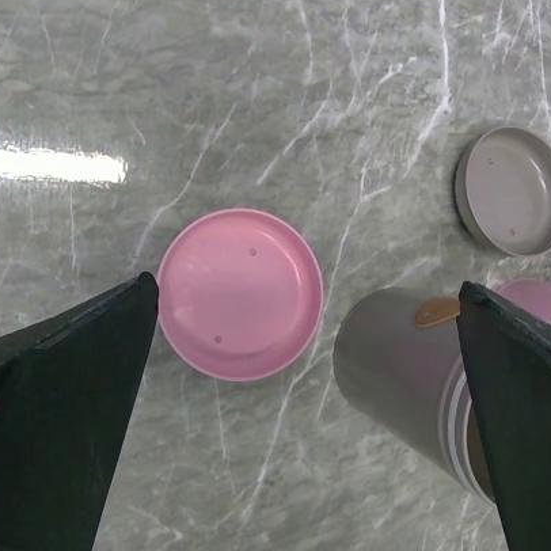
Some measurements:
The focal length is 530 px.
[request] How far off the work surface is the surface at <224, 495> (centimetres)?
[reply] It's 0.0 centimetres up.
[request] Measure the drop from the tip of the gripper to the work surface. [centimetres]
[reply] The drop is 23.0 centimetres.
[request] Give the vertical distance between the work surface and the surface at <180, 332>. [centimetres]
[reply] It's 1.6 centimetres up.
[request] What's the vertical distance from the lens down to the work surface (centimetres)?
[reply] It's 36.8 centimetres up.
